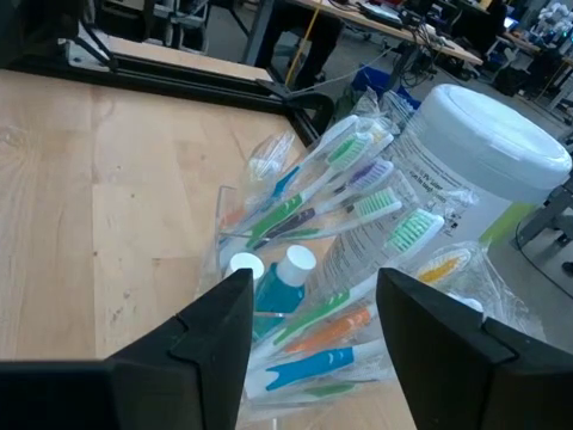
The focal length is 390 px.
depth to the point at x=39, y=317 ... 26.8 centimeters
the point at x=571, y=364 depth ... 5.7 centimeters
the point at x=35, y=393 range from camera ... 3.4 centimeters
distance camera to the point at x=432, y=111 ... 24.7 centimeters
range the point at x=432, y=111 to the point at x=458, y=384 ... 21.4 centimeters
